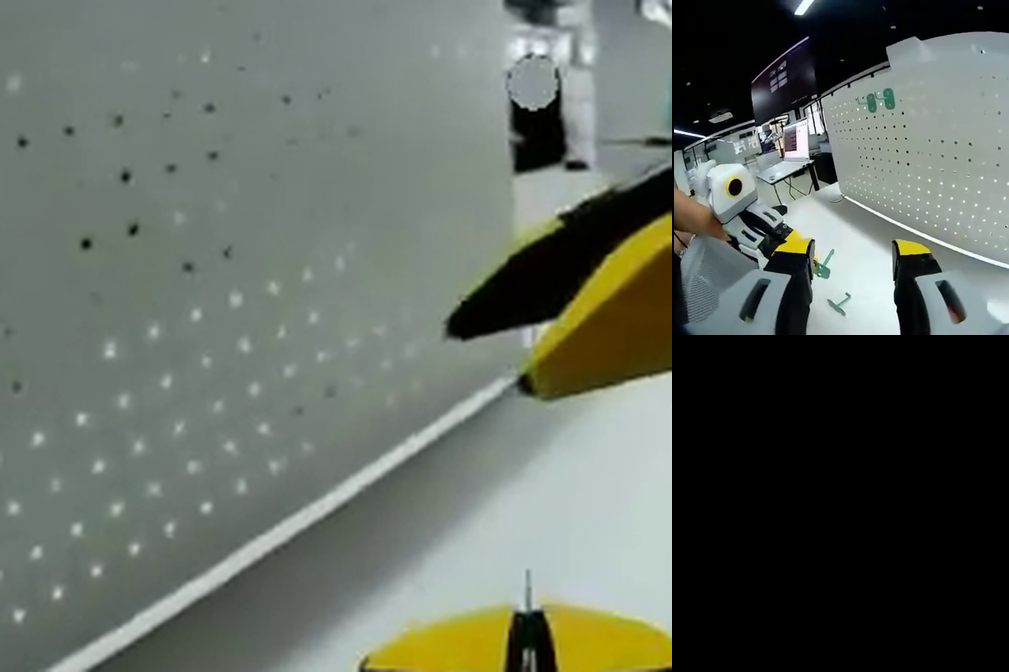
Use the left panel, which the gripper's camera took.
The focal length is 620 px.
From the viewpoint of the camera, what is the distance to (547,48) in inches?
153.63

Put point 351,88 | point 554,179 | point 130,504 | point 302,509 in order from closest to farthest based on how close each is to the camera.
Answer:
point 130,504 < point 351,88 < point 302,509 < point 554,179

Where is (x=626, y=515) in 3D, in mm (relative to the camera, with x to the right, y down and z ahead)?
(169, 111, 332)

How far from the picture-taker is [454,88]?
16.51 inches

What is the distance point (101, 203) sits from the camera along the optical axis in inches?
10.98

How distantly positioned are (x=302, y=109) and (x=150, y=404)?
0.595 ft

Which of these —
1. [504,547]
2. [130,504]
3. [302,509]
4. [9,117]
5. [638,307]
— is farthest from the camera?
[302,509]

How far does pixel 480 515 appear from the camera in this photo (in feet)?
1.210

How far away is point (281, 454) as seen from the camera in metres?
0.376

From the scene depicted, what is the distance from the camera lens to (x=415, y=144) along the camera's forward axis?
407 millimetres

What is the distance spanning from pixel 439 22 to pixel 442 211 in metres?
0.139

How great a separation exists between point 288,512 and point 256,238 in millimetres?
170

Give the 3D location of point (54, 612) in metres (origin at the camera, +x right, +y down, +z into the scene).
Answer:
(-0.159, 0.141, 0.283)

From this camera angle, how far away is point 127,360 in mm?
302

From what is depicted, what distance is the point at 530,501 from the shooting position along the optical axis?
1.215ft

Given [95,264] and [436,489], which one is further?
[436,489]

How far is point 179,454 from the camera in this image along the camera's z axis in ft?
1.080

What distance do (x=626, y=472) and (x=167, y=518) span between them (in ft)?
0.948

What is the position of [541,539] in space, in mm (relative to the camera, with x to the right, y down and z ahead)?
(115, 120, 334)

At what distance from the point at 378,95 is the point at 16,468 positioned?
0.300 meters

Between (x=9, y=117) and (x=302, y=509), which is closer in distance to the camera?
(x=9, y=117)

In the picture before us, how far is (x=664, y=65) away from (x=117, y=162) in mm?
5114
